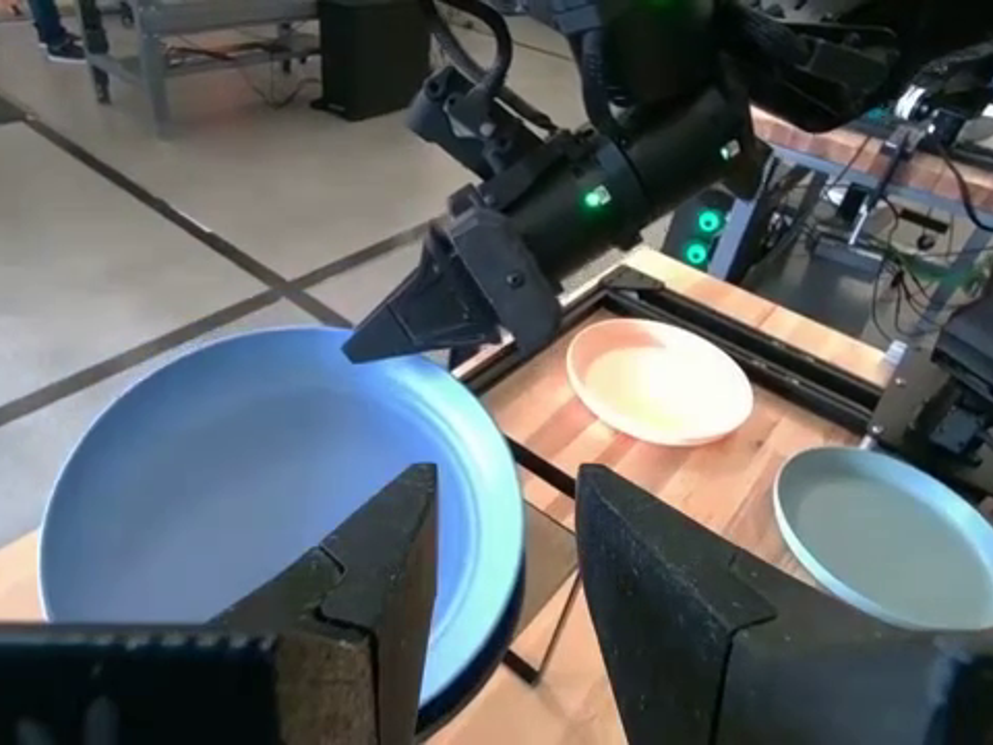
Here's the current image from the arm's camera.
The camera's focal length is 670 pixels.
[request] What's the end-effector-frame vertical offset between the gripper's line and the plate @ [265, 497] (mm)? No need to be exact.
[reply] down 106 mm
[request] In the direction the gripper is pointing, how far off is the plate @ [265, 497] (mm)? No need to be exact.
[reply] about 182 mm
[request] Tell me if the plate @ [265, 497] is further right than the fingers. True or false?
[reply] false
